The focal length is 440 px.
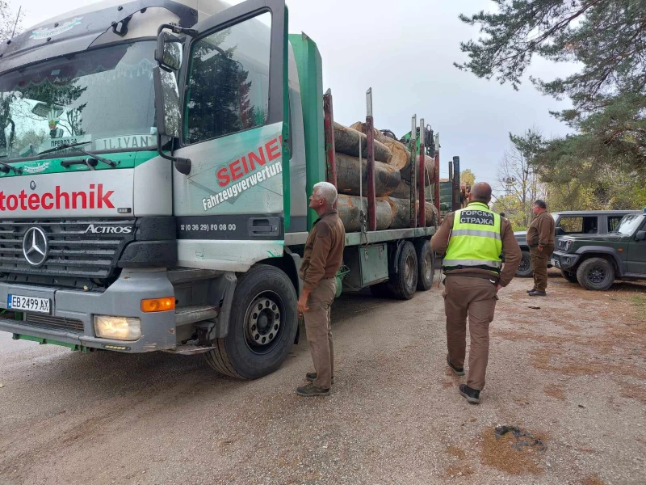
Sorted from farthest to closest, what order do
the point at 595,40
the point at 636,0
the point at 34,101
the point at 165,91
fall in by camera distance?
the point at 595,40 > the point at 636,0 > the point at 34,101 > the point at 165,91

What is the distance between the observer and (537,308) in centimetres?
706

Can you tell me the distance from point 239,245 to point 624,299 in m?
7.71

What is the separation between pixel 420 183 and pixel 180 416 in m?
5.82

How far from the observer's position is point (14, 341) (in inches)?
211

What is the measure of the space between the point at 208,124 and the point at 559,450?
3.29m

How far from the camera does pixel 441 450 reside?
2.76 meters

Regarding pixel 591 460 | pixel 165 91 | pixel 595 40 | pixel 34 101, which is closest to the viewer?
pixel 591 460

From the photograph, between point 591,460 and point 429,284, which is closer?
point 591,460

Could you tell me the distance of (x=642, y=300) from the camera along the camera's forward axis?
25.3 ft

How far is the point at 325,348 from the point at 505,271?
1625 mm

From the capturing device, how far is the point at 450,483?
242cm

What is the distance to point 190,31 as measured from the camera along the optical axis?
3.31m

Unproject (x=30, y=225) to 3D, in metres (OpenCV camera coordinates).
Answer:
(-2.36, -0.13, 3.52)

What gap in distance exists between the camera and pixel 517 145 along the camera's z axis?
12641 mm

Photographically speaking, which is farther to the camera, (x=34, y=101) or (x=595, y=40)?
(x=595, y=40)

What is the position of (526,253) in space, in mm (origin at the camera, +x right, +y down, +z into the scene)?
(4810, 257, 10312)

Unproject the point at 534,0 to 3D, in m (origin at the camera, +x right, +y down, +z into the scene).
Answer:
(3.78, -4.33, 7.83)

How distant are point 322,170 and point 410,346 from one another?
2.21 meters

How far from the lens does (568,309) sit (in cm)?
698

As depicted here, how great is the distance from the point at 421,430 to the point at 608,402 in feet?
5.34

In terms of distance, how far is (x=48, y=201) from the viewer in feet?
11.2

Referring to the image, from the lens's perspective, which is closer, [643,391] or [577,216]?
[643,391]
